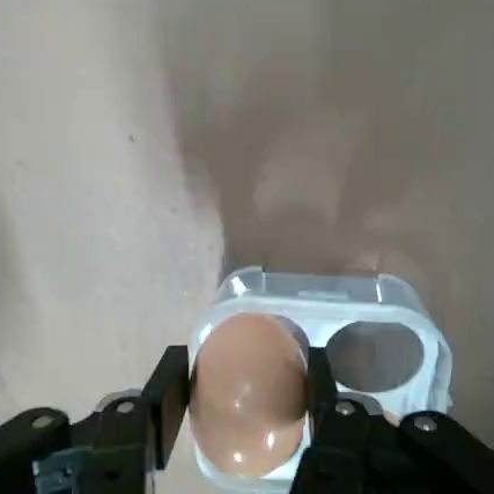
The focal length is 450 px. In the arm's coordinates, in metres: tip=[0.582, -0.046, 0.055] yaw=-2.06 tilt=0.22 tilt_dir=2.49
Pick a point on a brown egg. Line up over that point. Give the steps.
Brown egg: at (247, 369)
Spot straight below the gripper: (248, 368)
Offset right in the image ~ 0.001 m
Offset up in the image ~ 0.011 m
Image right, in the arm's axes = (cos(yaw), sin(yaw)) = (cos(-2.06), sin(-2.06)) = (-0.470, -0.883)
Image up, in the arm's axes = (-sin(yaw), cos(yaw)) = (0.883, -0.470)
Move = offset right * image right + offset up * image up = 0.001 * (-0.470, -0.883) + 0.011 * (0.883, -0.470) = (0.009, -0.006) m
Target = tip + move = (0.582, -0.046) + (0.009, -0.006) = (0.591, -0.052) m
Length of the move = sqrt(0.009**2 + (-0.006)**2) = 0.011 m
Lined up before the move (within 0.02 m)? 0.011 < 0.02, so yes
